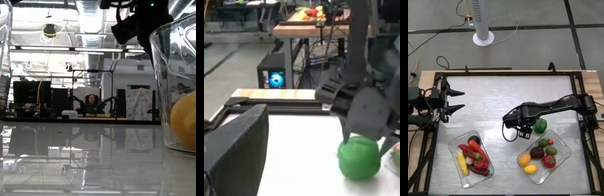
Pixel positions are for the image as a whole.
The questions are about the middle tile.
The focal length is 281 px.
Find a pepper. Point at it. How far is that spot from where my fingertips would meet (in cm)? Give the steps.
Where the fingertips would meet: at (335, 118), depth ≈ 11.0 cm
Pepper: at (359, 158), depth ≈ 51.4 cm
Forward = object depth - fingertip depth = 51.4 - 11.0 = 40.4 cm
Right of the fingertips ≈ 8.2 cm
Down from the fingertips ≈ 14.4 cm
Total distance = √(forward² + right² + down²) = √(40.4² + 8.2² + 14.4²) = 43.7 cm
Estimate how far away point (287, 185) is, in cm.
54.7
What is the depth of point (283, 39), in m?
2.072
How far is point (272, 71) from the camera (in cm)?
225.1
